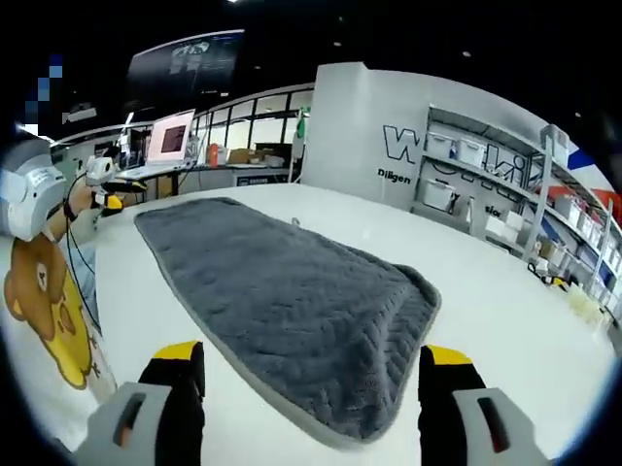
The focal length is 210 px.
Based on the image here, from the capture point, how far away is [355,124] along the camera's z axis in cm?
240.4

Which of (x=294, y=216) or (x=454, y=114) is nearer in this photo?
(x=294, y=216)

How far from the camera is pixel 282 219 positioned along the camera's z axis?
0.550 metres

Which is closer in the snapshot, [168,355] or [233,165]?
[168,355]

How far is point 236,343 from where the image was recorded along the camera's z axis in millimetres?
174

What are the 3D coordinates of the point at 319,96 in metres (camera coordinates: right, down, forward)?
(0.097, -2.313, 2.479)

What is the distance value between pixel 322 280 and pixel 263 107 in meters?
4.707

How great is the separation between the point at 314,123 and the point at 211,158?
1.576 m

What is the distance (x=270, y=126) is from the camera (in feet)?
12.033

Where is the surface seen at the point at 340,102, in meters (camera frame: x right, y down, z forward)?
(0.400, -2.108, 2.377)

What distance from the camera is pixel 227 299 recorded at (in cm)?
22.4

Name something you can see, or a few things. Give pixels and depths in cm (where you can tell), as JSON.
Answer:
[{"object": "monitor", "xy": [170, 136], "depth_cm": 63.8}, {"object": "towel", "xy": [282, 291], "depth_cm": 25.7}, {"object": "table", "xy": [496, 291]}]

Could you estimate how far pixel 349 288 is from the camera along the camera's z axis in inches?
11.02

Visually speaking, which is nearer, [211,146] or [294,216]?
[294,216]

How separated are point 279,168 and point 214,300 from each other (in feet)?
8.999

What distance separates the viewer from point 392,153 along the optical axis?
2.292m

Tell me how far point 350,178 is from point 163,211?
2.525 meters

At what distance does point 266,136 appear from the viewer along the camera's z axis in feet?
12.393
